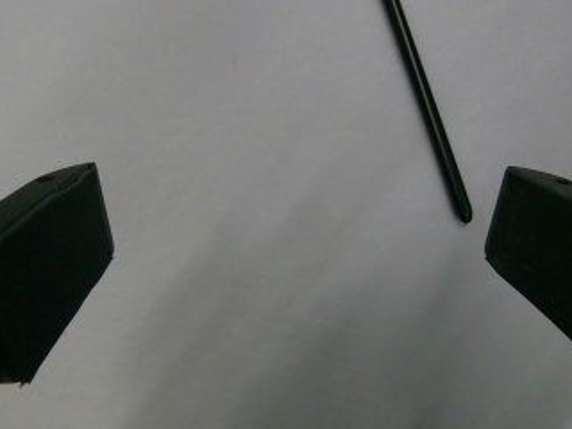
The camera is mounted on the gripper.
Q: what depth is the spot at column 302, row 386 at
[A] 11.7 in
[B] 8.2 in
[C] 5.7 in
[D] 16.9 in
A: [C]
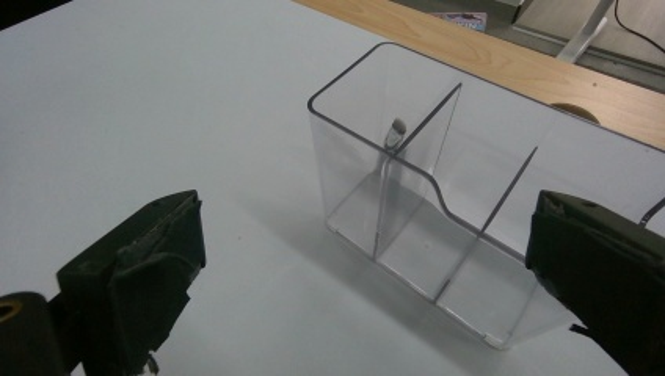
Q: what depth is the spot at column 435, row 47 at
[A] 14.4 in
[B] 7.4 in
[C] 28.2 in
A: [A]
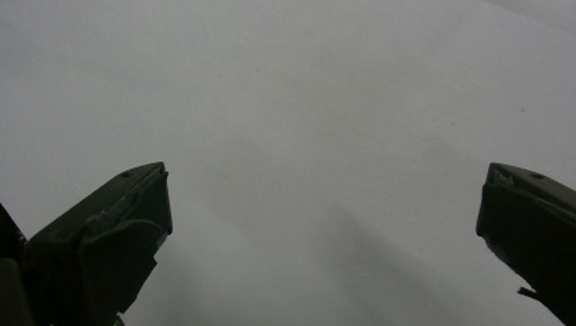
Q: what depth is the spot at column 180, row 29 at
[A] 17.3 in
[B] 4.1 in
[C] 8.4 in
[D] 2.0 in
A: [C]
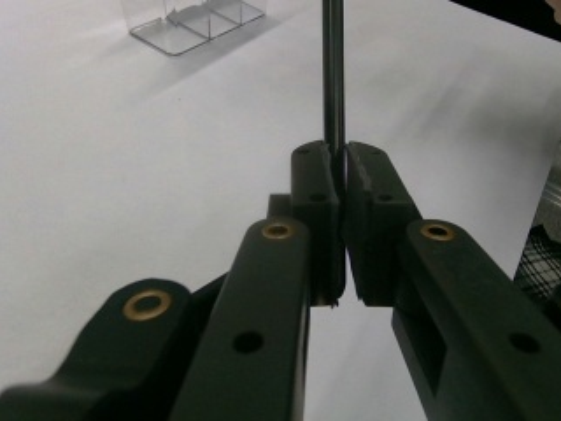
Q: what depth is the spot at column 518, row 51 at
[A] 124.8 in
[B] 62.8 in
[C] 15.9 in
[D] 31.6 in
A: [C]
